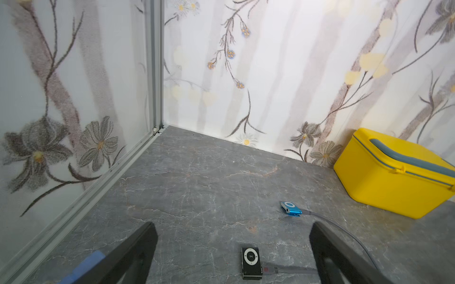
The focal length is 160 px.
Prompt: Is the small black player found on the right side of the jaws from the camera's view?
[1] No
[2] Yes
Response: 2

Prompt: Along the approach direction, how far is the small black player past the fingertips?
[1] 0.144 m
[2] 0.296 m
[3] 0.610 m
[4] 0.070 m
Response: 4

